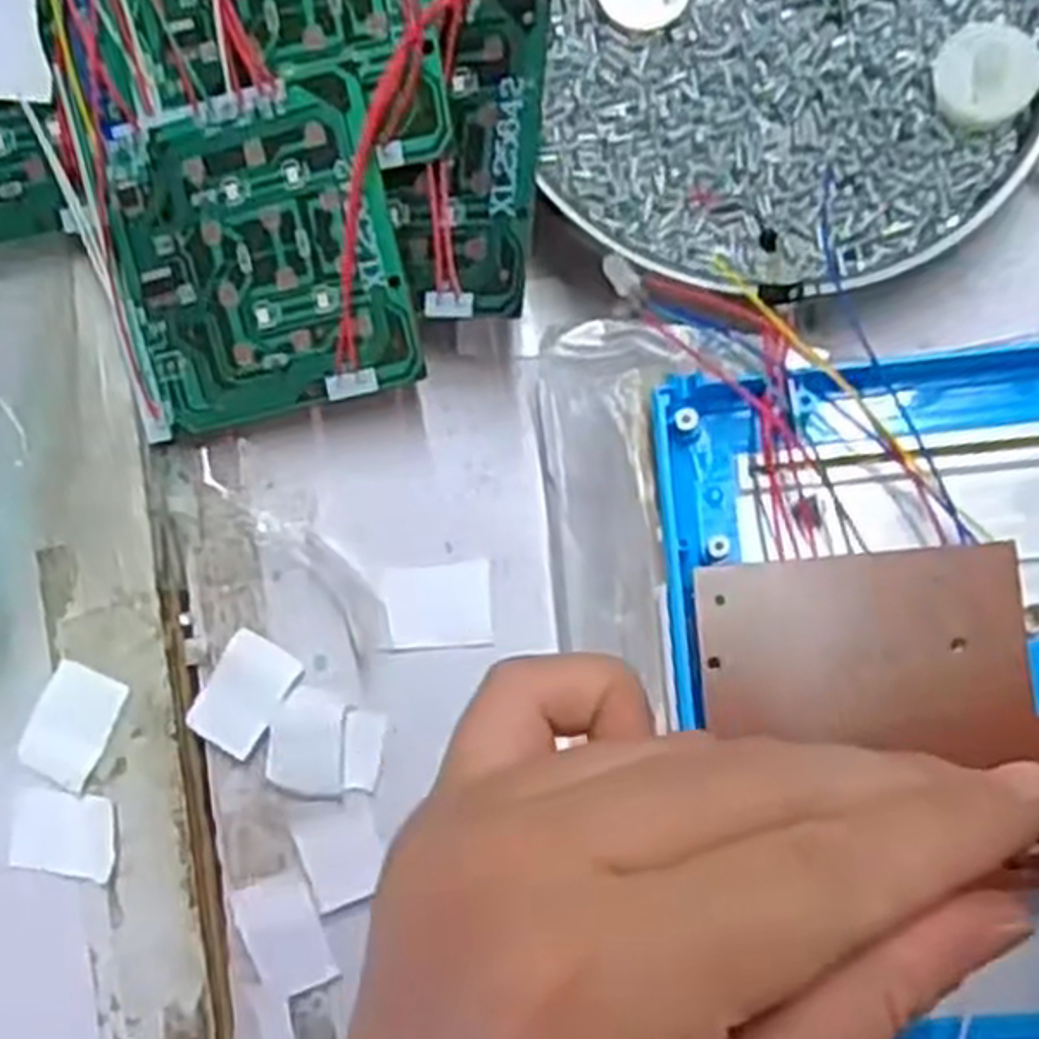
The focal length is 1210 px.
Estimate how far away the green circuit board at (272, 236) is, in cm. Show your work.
Edges: (215, 99), (295, 411)
Actual size ≈ 7.7 cm
Size in pixels = sqrt((295 - 215)^2 + (411 - 99)^2) = 322 px
Depth = focal length * actual size / size in pixels = 1210 * 7.7 / 322 = 28.9 cm
